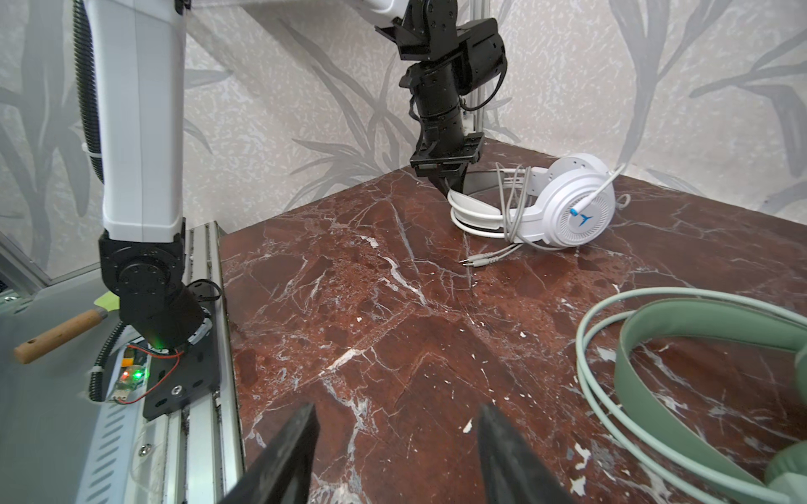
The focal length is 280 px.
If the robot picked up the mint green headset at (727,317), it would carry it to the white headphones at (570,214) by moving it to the left in the frame.
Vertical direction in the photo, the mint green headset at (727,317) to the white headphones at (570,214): up.
